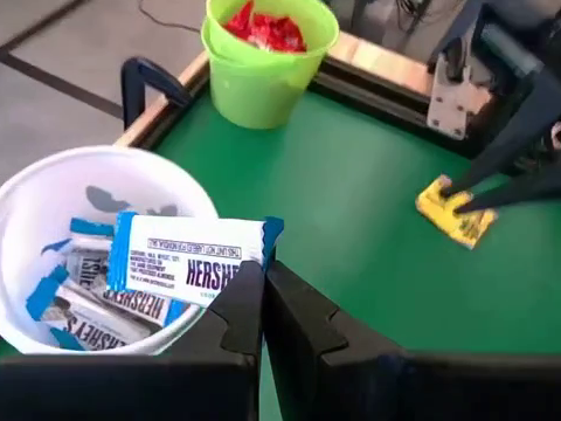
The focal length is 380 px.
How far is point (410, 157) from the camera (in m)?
0.481
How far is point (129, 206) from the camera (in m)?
0.310
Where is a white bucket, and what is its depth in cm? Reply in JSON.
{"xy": [23, 214], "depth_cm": 25.6}
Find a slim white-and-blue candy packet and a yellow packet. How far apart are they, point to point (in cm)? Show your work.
Slim white-and-blue candy packet: pixel (179, 255), depth ≈ 13.5 cm
Yellow packet: pixel (465, 227), depth ≈ 42.1 cm
Gap in the image plane ≈ 28.2 cm
Depth gap = 42.1 - 13.5 = 28.6 cm
Straight-line distance = √(gap in the image plane² + depth gap²) = √(28.2² + 28.6²) = 40.2 cm
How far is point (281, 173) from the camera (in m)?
0.435
